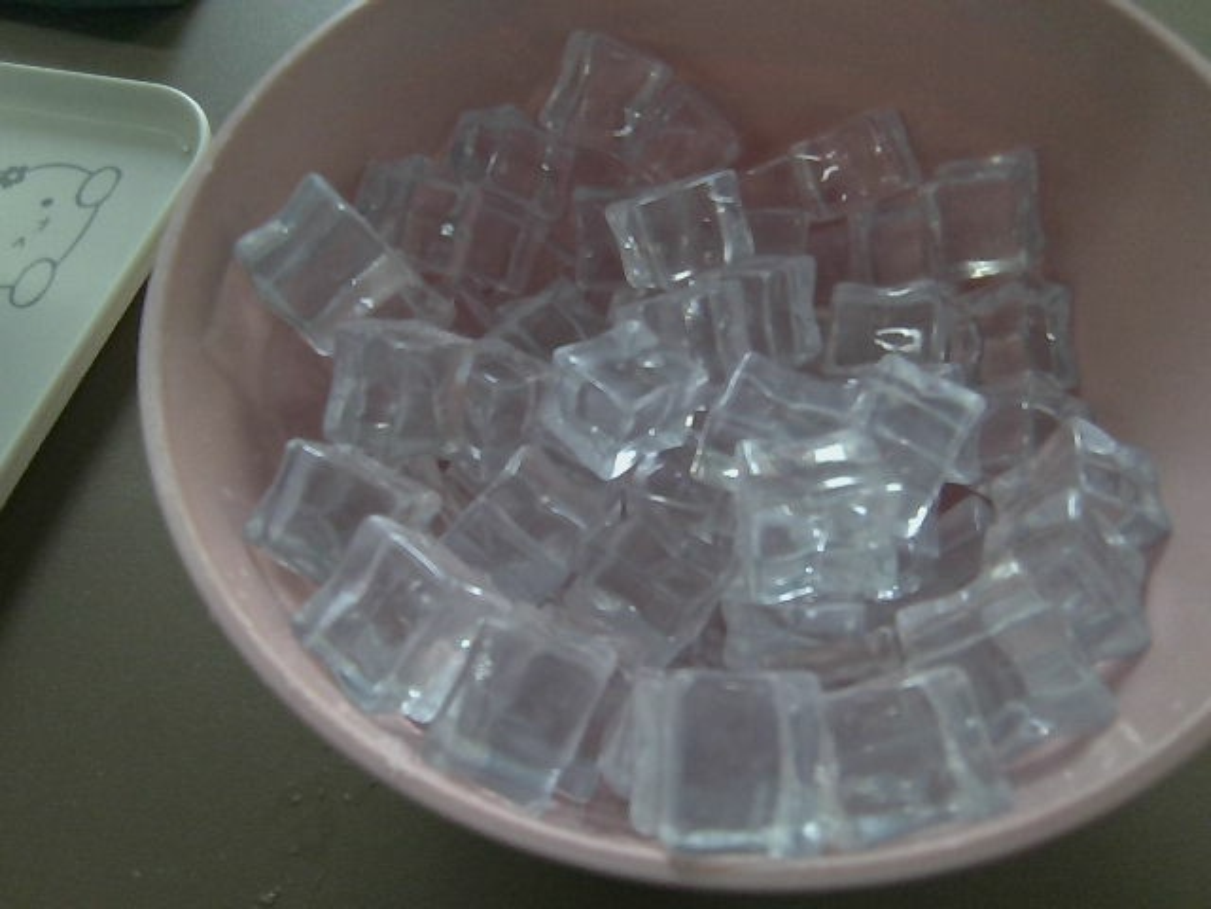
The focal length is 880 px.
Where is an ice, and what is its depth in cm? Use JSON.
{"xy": [326, 487], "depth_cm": 16.2}
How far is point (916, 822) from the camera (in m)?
0.12
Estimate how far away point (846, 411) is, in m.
0.18
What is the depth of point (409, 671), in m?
0.14
